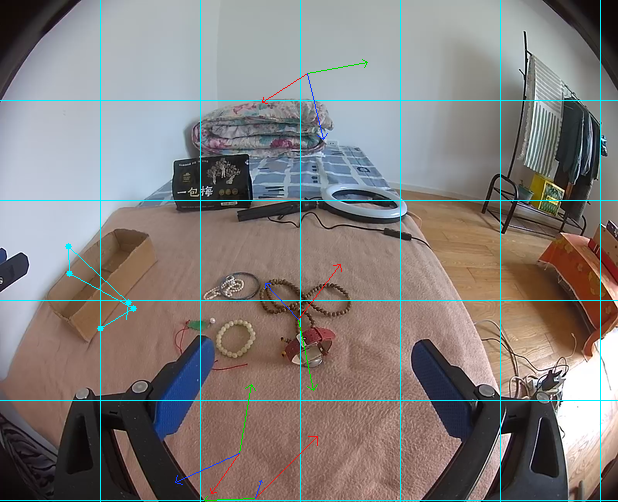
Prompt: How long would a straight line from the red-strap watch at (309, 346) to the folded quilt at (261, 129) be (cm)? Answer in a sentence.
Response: Going straight from the red-strap watch at (309, 346) to the folded quilt at (261, 129) covers 116 centimetres.

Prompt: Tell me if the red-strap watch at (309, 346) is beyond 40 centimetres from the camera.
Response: No

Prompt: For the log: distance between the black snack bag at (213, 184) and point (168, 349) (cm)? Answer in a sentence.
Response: The black snack bag at (213, 184) and point (168, 349) sit about 47 centimetres from each other.

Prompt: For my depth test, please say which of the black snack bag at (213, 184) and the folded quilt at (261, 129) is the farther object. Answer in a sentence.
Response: Of the black snack bag at (213, 184) and the folded quilt at (261, 129), the one farther from the camera is the folded quilt.

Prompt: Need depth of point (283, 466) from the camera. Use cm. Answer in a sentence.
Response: From where the picture was taken, point (283, 466) is about 19 centimetres away.

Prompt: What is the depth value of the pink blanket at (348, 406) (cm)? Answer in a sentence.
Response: The camera is separated from the pink blanket at (348, 406) by 25 centimetres.

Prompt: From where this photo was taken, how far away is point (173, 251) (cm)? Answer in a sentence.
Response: The range from the camera to point (173, 251) is 47 centimetres.

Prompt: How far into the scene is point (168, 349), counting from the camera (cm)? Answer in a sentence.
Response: From where the picture was taken, point (168, 349) is about 29 centimetres away.

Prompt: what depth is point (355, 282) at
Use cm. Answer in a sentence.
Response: From where the picture was taken, point (355, 282) is about 41 centimetres away.

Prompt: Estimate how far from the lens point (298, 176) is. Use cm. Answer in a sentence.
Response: The estimated depth of point (298, 176) from the camera is 91 centimetres.

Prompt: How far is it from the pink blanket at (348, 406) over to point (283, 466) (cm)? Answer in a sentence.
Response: The segment joining the pink blanket at (348, 406) and point (283, 466) has a length of 11 centimetres.

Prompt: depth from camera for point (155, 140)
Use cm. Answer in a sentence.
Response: The camera is separated from point (155, 140) by 78 centimetres.

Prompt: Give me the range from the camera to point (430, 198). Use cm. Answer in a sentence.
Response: The distance from the camera to point (430, 198) comes out to 165 centimetres.

